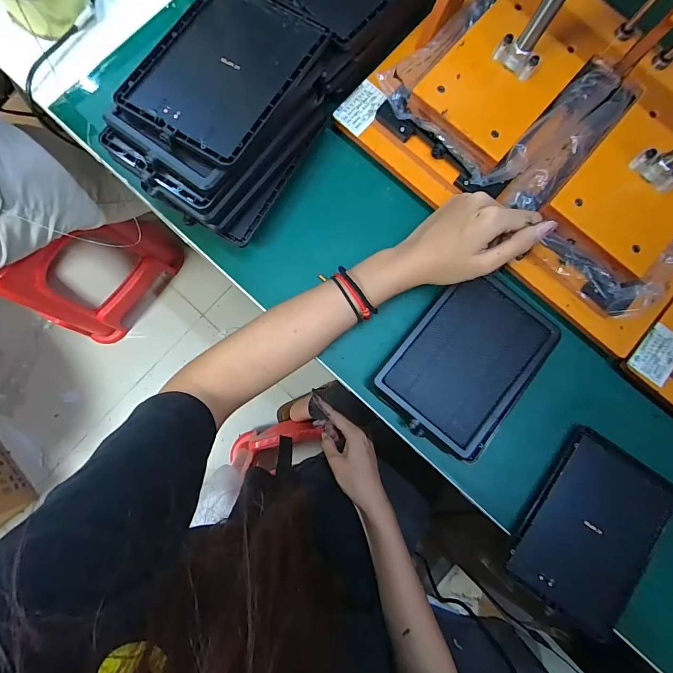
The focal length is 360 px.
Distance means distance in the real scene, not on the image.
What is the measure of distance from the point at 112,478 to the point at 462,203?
330 millimetres

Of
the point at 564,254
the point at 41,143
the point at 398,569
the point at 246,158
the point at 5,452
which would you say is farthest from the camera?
the point at 5,452

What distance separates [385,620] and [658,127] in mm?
544

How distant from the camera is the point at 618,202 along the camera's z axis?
347mm

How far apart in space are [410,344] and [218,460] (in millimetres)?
858

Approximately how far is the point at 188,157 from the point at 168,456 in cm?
23.7

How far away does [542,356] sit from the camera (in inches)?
14.57

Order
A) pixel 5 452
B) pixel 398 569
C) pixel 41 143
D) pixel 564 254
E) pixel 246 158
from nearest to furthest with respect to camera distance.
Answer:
pixel 246 158 < pixel 564 254 < pixel 398 569 < pixel 41 143 < pixel 5 452

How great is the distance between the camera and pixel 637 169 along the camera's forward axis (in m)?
0.338

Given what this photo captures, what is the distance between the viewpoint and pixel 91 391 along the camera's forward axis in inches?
42.20

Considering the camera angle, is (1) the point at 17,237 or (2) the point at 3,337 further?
(2) the point at 3,337

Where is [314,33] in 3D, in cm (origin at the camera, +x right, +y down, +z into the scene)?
(-2.0, -26.5, 31.7)

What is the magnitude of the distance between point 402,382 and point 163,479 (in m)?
0.216

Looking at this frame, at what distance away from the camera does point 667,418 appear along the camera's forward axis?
1.215ft

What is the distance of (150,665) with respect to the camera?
6.14 inches

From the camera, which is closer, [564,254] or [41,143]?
[564,254]

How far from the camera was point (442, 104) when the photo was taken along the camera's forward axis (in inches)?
13.09

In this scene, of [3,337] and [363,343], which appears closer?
[363,343]

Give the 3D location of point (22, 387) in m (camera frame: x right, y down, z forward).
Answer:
(-0.930, 0.151, 1.034)

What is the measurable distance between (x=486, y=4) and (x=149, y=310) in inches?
42.20

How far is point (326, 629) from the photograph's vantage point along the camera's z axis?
0.375 metres

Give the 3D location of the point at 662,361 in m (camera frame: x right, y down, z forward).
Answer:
(0.314, 0.024, 0.364)

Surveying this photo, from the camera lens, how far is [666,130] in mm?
326
